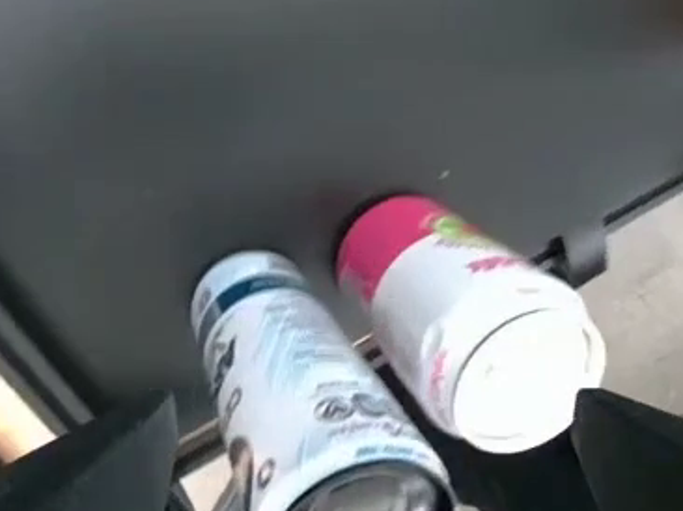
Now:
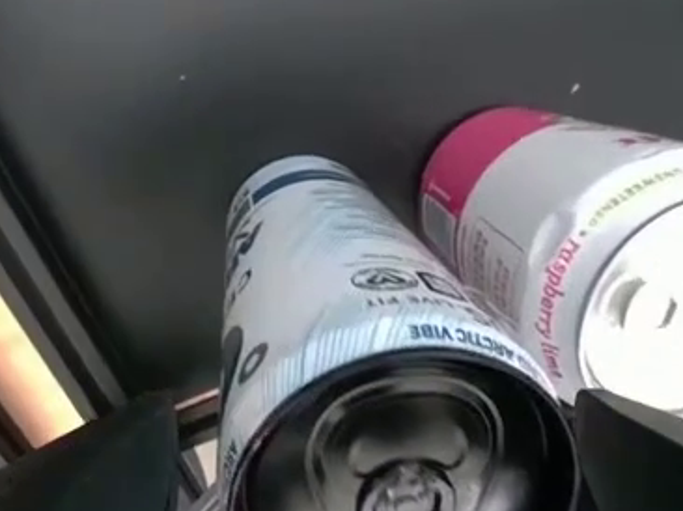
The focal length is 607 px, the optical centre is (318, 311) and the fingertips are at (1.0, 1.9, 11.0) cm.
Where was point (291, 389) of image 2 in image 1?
[296, 496]
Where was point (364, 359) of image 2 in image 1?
[333, 473]
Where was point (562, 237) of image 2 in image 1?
[439, 343]
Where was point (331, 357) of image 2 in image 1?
[315, 474]
